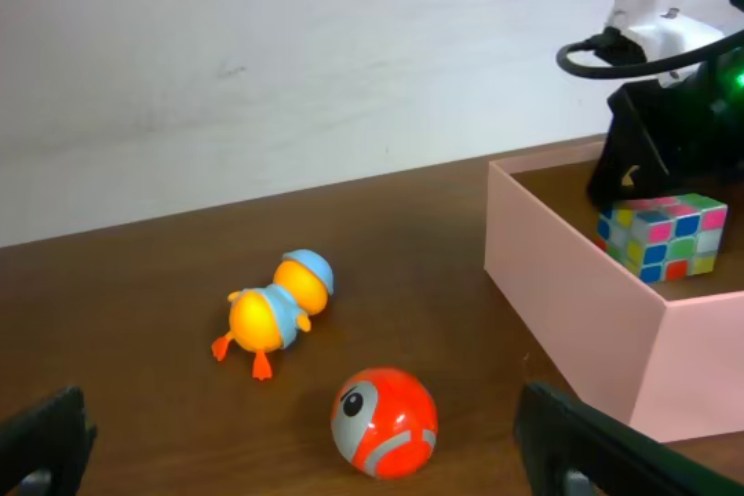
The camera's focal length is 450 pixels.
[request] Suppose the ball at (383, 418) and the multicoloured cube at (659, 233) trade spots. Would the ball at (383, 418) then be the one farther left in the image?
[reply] No.
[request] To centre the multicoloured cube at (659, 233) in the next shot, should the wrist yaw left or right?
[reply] Right.
